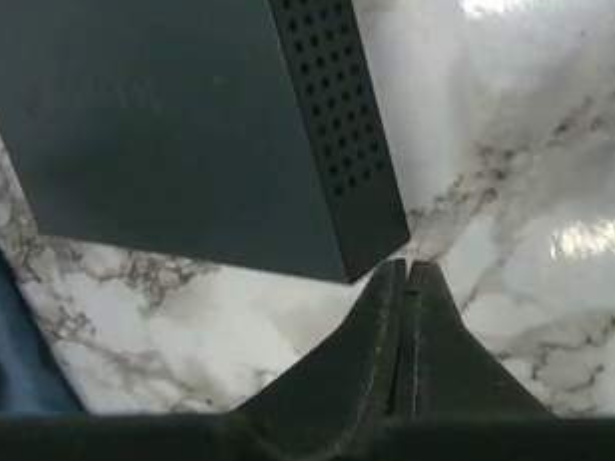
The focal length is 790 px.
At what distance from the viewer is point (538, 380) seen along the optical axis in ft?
0.65

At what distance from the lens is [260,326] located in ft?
0.92

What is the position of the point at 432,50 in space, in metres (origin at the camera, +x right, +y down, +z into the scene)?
(0.028, -0.041, 0.175)

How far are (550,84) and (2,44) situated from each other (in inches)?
7.12

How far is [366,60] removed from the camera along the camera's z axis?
190 millimetres

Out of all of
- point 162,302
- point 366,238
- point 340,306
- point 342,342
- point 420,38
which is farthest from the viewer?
point 162,302

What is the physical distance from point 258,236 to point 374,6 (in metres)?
0.07

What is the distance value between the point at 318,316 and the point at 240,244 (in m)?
0.05

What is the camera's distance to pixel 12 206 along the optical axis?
1.251ft

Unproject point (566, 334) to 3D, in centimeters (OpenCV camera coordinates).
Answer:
(6.2, 2.5, 18.5)

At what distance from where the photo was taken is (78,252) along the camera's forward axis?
1.167ft

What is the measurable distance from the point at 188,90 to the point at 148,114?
0.02 m

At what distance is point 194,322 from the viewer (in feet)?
1.02

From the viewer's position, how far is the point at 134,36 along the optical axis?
0.684 ft

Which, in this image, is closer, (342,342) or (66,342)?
(342,342)

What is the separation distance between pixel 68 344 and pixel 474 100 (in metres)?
0.29

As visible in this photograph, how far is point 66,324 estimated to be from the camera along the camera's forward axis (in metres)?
0.40

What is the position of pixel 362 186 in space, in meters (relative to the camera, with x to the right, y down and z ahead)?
(0.014, -0.011, 0.193)

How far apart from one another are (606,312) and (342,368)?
0.10 m

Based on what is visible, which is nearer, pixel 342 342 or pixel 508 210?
pixel 342 342

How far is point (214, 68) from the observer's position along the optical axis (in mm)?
191

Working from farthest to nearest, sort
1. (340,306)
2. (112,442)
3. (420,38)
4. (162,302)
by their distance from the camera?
(162,302) > (340,306) > (420,38) > (112,442)

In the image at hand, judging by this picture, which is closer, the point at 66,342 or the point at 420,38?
the point at 420,38
